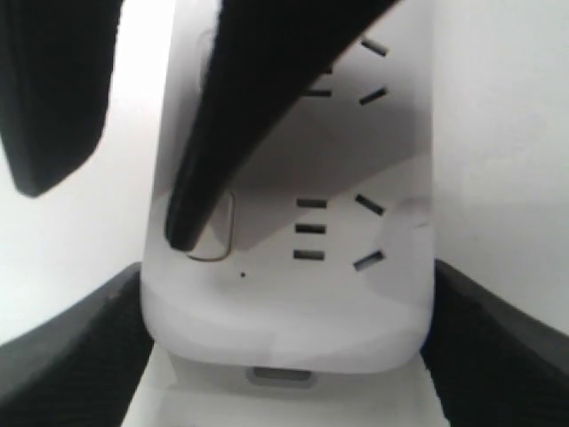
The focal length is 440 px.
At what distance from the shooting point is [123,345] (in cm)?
9.6

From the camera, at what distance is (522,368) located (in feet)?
0.238

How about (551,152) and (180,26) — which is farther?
(551,152)

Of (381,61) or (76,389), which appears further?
(381,61)

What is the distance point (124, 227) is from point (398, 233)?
8.5cm

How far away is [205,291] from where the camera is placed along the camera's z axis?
3.88 inches

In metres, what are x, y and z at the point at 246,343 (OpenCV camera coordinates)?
(-0.008, 0.033, 0.096)

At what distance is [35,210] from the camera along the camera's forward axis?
140mm

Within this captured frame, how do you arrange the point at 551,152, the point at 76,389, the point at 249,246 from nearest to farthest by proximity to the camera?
the point at 76,389
the point at 249,246
the point at 551,152

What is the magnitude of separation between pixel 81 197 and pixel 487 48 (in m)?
0.141

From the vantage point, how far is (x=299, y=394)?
0.126 metres

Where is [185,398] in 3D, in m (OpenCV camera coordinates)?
(-0.028, 0.059, 0.127)

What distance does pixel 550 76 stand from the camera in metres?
0.145

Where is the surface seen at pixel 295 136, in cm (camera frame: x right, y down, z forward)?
(0.3, -1.3, 10.3)

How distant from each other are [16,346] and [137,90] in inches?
3.75

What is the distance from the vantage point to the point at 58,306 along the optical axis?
13.4 centimetres

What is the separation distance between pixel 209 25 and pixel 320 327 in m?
0.080

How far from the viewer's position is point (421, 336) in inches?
3.71

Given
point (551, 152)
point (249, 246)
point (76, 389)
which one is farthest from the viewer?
point (551, 152)

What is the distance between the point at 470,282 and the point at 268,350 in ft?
0.152

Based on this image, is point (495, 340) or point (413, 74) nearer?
point (495, 340)

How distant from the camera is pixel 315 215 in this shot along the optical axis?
0.326ft

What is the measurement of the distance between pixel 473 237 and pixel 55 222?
0.130 metres
